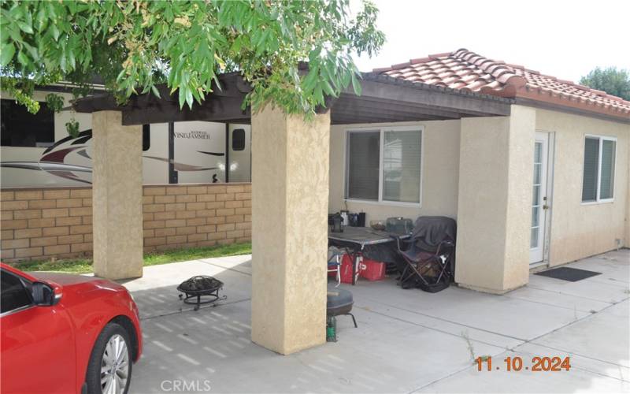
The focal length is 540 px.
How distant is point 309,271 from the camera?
5.34 metres

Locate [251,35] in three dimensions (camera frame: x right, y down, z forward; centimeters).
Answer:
(-36, -91, 304)

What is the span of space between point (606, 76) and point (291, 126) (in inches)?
1111

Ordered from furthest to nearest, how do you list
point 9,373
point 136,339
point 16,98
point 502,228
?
point 502,228 > point 16,98 > point 136,339 > point 9,373

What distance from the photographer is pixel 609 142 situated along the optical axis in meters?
10.8

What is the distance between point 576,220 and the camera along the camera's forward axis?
32.2 feet

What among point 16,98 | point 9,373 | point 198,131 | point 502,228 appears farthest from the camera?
point 198,131

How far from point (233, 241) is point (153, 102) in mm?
5582

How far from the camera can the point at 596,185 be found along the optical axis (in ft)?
34.6

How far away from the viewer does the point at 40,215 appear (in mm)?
9250

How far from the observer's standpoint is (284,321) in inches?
202

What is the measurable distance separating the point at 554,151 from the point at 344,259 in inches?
155

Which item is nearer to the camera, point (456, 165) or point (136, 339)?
point (136, 339)

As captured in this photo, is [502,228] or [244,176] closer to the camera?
[502,228]

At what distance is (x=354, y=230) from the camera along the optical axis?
9.13 metres

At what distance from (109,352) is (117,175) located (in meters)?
4.82

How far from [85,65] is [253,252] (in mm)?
2826

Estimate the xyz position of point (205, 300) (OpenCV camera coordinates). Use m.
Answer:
(-1.42, 1.34, 7.04)

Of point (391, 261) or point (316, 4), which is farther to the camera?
point (391, 261)

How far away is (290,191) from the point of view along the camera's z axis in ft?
16.8

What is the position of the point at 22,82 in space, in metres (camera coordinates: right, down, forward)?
(-3.28, -1.28, 6.08)

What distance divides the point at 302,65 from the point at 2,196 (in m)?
6.53

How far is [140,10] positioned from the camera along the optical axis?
2896 mm
